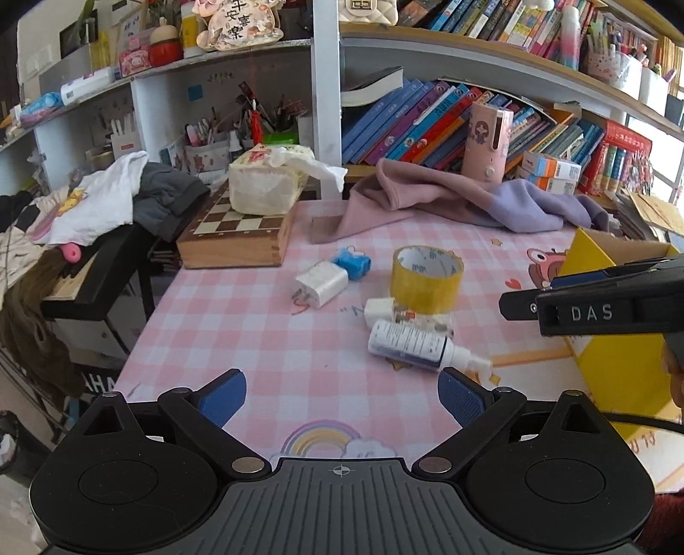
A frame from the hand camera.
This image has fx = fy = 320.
From where this photo was taken, how far away is pixel column 203, row 457? Report lengths in cm.
6.4 centimeters
Between pixel column 291, row 248 and pixel column 574, row 386, which is at greater depth?
Pixel column 291, row 248
What's the distance between pixel column 574, row 386 and pixel column 395, row 297? Report lengths in cm.
22.4 centimeters
Camera distance of pixel column 307, row 444? Report lengths in cm.
23.5 centimeters
